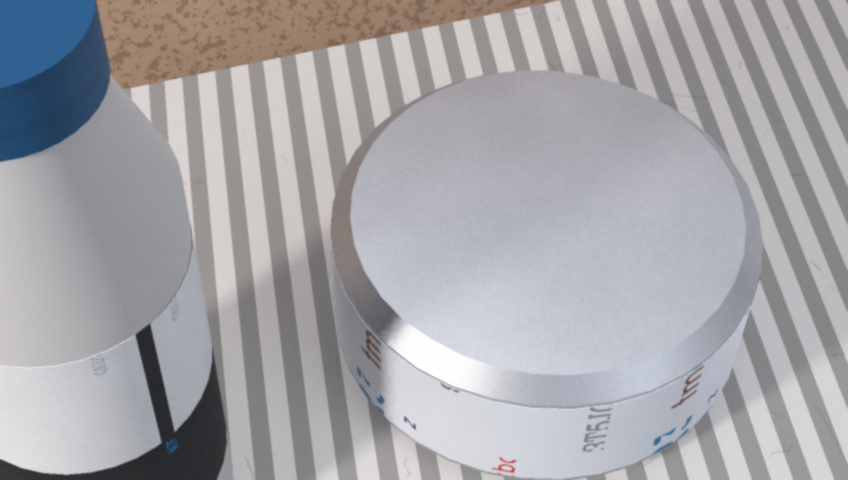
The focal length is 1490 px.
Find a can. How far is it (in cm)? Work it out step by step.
Pixel: (542, 273)
Edges: (332, 275), (760, 275)
Size in the image = 760 - 332 = 428 px
Physical size: about 8.2 cm
Depth = focal length * physical size / size in the image = 1490 * 8.2 / 428 = 28.5 cm
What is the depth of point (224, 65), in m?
0.362
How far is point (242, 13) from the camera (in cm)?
35.1
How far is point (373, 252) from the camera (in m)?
0.284
